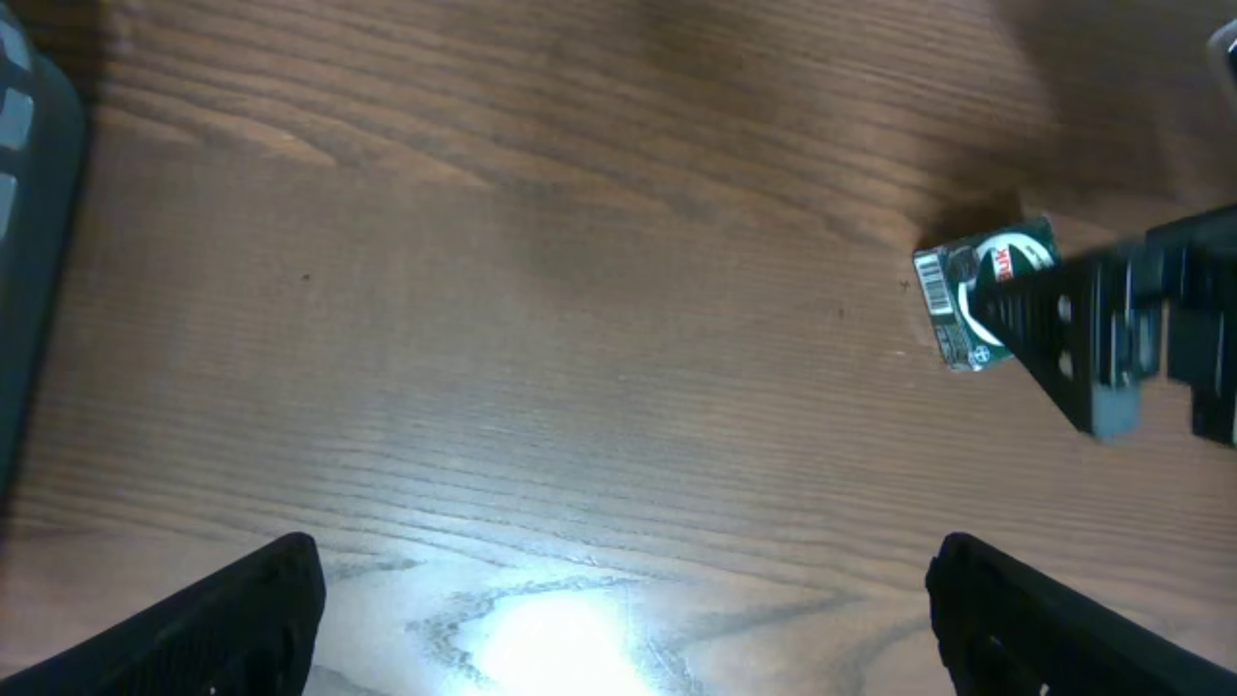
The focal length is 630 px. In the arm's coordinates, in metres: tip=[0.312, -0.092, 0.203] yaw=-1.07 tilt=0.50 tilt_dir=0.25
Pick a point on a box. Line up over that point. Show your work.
Box: at (980, 260)
Where the gripper would land: (562, 430)
Error right in the image ≈ 0.201 m
Error up in the image ≈ 0.085 m
Image right, in the arm's axes = (cos(yaw), sin(yaw)) = (cos(-1.07), sin(-1.07)) = (0.480, -0.877)
Image up, in the arm's axes = (-sin(yaw), cos(yaw)) = (0.877, 0.480)
Move = error right · image right + error up · image up = 0.201 · (0.480, -0.877) + 0.085 · (0.877, 0.480) = (0.171, -0.135) m
New position = tip + move = (0.312, -0.092) + (0.171, -0.135) = (0.483, -0.227) m
Distance to move = √(0.171² + (-0.135)²) = 0.218 m
Lined up to begin with (within 0.02 m)? 0.218 ≥ 0.02, so no
